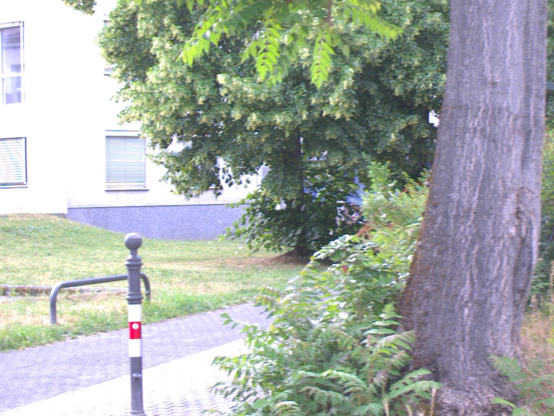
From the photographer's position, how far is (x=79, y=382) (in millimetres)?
10039

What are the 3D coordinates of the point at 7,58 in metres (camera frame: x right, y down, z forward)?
(-7.55, -4.15, 41.05)

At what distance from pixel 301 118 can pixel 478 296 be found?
1495 cm

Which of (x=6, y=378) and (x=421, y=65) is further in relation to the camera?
(x=421, y=65)

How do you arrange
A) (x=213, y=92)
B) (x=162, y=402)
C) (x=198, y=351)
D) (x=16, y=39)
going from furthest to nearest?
(x=16, y=39) > (x=213, y=92) > (x=198, y=351) > (x=162, y=402)

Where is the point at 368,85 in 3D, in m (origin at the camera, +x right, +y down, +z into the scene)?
(1.36, -1.81, 21.78)

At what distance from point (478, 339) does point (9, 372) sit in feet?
16.1

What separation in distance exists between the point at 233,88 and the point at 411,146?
10.0ft

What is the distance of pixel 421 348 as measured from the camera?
22.0ft

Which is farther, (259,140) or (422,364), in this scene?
(259,140)

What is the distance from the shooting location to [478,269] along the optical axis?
22.1 feet

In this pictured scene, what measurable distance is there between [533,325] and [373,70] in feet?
49.8

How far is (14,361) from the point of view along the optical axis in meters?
11.4

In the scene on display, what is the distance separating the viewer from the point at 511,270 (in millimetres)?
6791

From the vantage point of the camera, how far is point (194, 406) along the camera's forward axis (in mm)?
8981

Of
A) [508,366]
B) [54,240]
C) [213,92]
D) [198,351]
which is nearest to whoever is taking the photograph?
[508,366]

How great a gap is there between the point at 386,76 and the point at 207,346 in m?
11.6

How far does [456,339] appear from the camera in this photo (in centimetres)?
676

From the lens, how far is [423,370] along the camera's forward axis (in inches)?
270

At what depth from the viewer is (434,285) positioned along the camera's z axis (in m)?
6.88

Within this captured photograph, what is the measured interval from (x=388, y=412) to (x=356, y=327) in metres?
0.95

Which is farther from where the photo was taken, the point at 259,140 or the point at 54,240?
the point at 54,240

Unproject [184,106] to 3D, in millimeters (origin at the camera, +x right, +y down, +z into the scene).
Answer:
(-1410, -1536, 22393)
